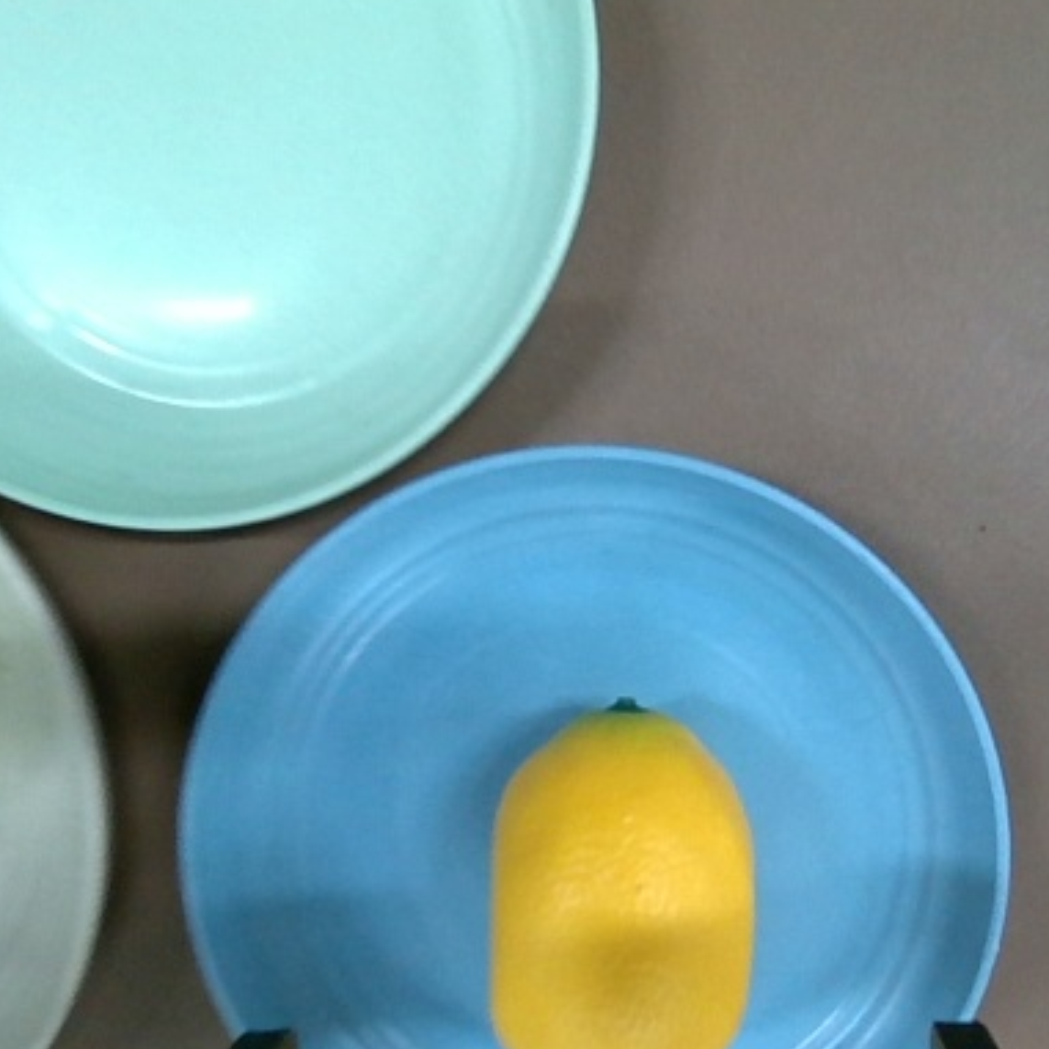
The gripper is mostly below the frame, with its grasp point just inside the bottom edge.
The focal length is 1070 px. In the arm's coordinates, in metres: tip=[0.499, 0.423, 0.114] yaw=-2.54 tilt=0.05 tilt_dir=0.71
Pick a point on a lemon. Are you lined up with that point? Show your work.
Lemon: at (620, 871)
Spot straight below the gripper: (644, 914)
Gap right in the image ≈ -0.005 m
Gap up in the image ≈ 0.008 m
Image right, in the arm's axes = (cos(yaw), sin(yaw)) = (cos(-2.54), sin(-2.54)) = (-0.824, -0.566)
Image up, in the arm's axes = (-sin(yaw), cos(yaw)) = (0.566, -0.824)
Move = gap right · image right + gap up · image up = -0.005 · (-0.824, -0.566) + 0.008 · (0.566, -0.824) = (0.009, -0.004) m
Target = tip + move = (0.499, 0.423) + (0.009, -0.004) = (0.508, 0.419) m
Distance to move = √(0.009² + (-0.004)²) = 0.010 m
Lined up (within 0.02 m)? 0.010 < 0.02, so yes
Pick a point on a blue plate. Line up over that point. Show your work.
Blue plate: at (518, 590)
Spot straight below the gripper: (644, 914)
Gap right in the image ≈ -0.033 m
Gap up in the image ≈ 0.064 m
Image right, in the arm's axes = (cos(yaw), sin(yaw)) = (cos(-2.54), sin(-2.54)) = (-0.824, -0.566)
Image up, in the arm's axes = (-sin(yaw), cos(yaw)) = (0.566, -0.824)
Move = gap right · image right + gap up · image up = -0.033 · (-0.824, -0.566) + 0.064 · (0.566, -0.824) = (0.063, -0.034) m
Target = tip + move = (0.499, 0.423) + (0.063, -0.034) = (0.562, 0.389) m
Distance to move = √(0.063² + (-0.034)²) = 0.072 m
Lined up already (within 0.02 m)? 0.072 ≥ 0.02, so no
